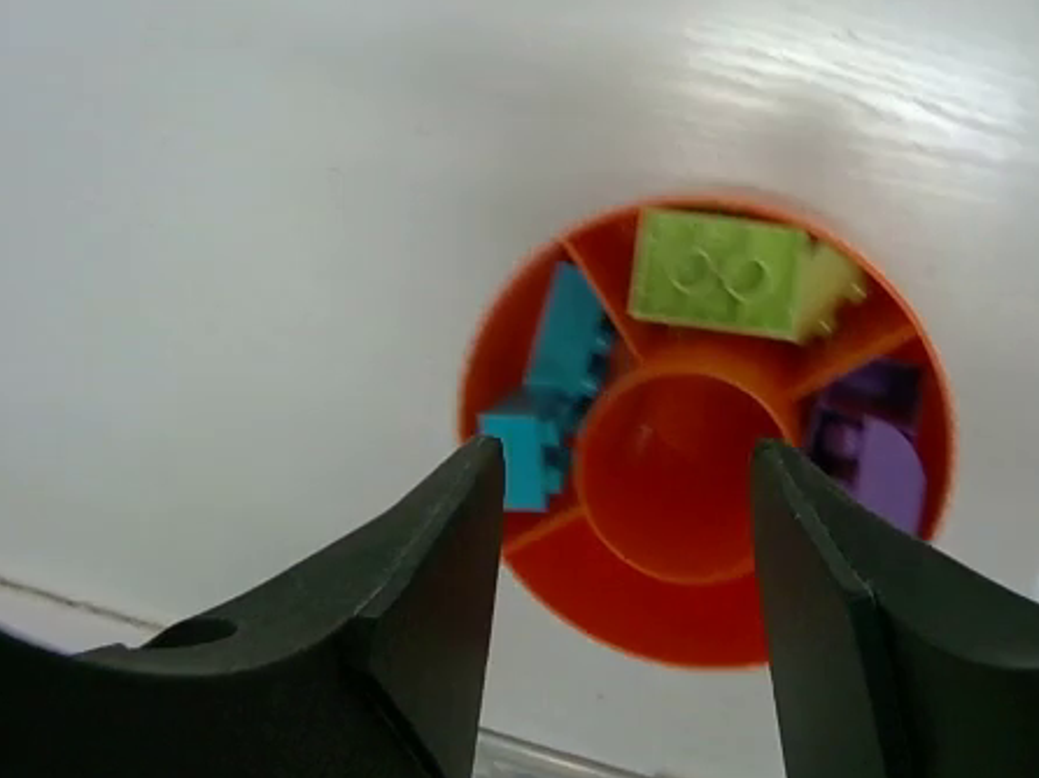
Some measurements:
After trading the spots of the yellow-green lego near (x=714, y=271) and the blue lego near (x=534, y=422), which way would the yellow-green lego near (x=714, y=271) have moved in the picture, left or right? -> left
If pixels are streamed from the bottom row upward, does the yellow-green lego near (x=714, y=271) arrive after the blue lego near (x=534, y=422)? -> yes
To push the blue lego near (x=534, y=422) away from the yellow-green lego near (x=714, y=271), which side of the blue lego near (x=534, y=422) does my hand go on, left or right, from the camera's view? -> right
